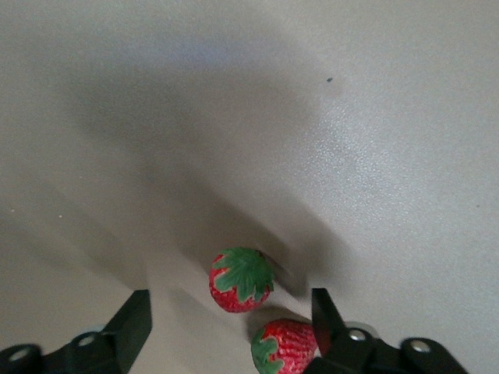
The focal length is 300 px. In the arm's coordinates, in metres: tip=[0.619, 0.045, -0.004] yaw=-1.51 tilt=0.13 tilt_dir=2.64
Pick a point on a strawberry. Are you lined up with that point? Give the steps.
Strawberry: pixel (240, 278)
Going straight down, the gripper lands at: (231, 297)
Error right in the image: about 0.006 m
Error up in the image: about 0.023 m
Image right, in the arm's axes = (cos(yaw), sin(yaw)) = (cos(-1.51), sin(-1.51)) = (0.061, -0.998)
Image up, in the arm's axes = (-sin(yaw), cos(yaw)) = (0.998, 0.061)
Move = error right * image right + error up * image up = 0.006 * (0.061, -0.998) + 0.023 * (0.998, 0.061) = (0.023, -0.005) m
New position = tip + move = (0.619, 0.045) + (0.023, -0.005) = (0.642, 0.040) m
Length of the move = sqrt(0.023^2 + (-0.005)^2) = 0.024 m
Lined up (within 0.02 m)? 0.024 >= 0.02, so no
